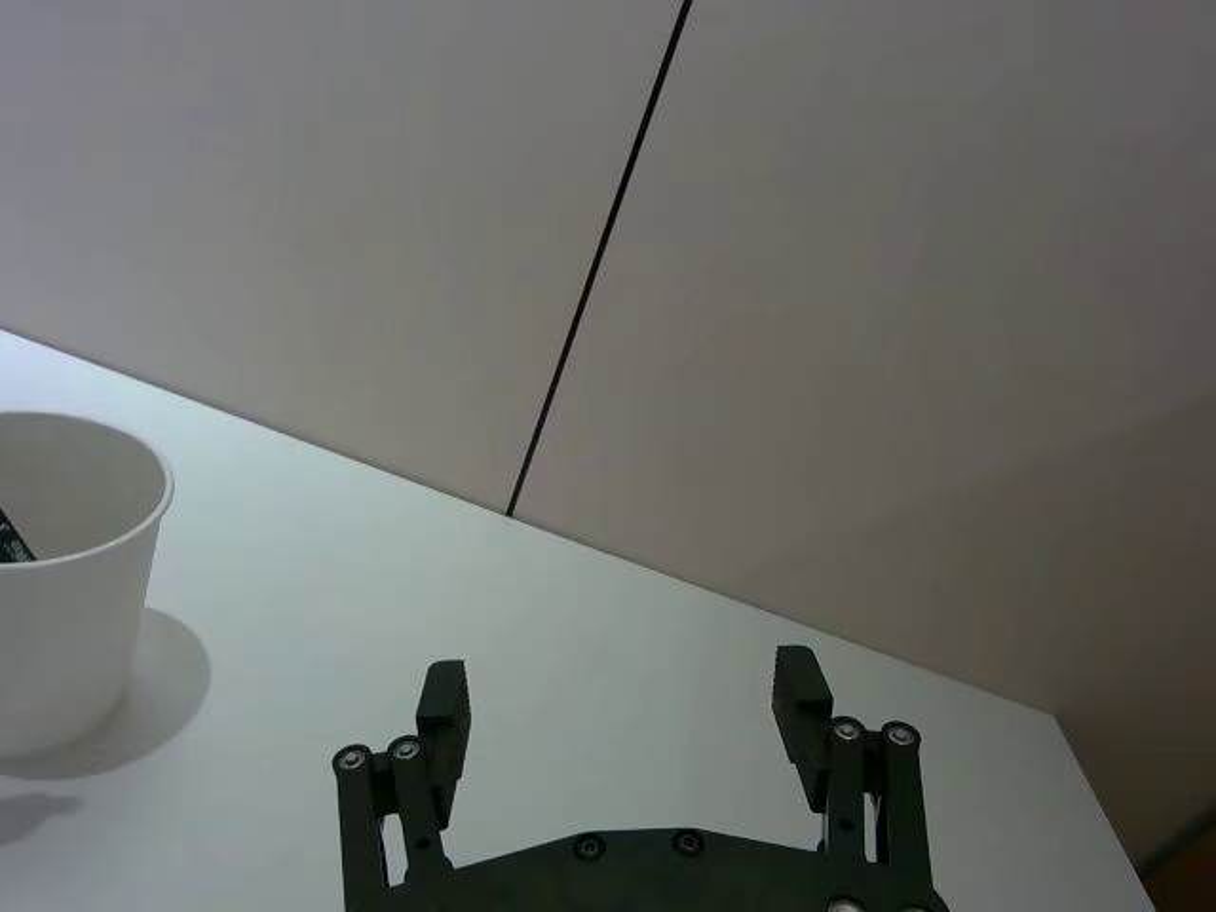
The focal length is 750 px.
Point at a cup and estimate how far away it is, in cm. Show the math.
Position in the image: (86, 489)
Edge pixels: (86, 418), (86, 730)
Apparent size = 730 − 418 = 312 px
True size ≈ 12.7 cm
Depth = focal length × true size ÷ apparent size = 750 × 12.7 ÷ 312 = 30.5 cm
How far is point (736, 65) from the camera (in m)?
0.38
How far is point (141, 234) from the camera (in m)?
0.46
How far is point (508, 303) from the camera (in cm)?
45.9
